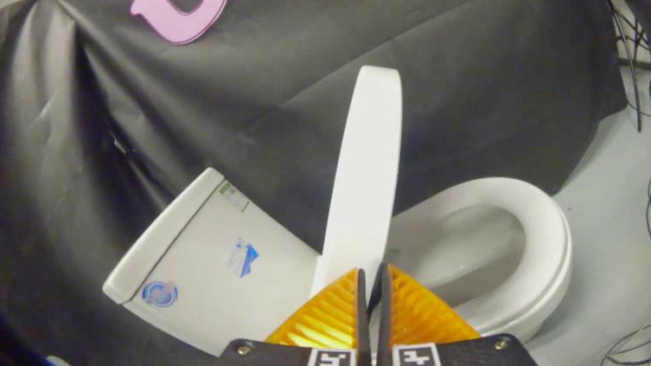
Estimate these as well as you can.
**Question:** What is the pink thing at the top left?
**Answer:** A curved pink object

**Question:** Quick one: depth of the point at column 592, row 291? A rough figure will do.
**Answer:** 0.37 m.

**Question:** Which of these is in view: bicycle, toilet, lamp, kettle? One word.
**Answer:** Toilet

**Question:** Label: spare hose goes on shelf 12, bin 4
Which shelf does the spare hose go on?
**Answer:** Shelf 12

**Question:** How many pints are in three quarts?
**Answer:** There are six pints in three quarts.

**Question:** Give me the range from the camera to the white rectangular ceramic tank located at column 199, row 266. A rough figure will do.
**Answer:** 0.38 m.

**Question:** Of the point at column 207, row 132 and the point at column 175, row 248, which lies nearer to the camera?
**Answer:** The point at column 175, row 248.

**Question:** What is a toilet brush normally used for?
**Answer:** Cleaning a toilet bowl

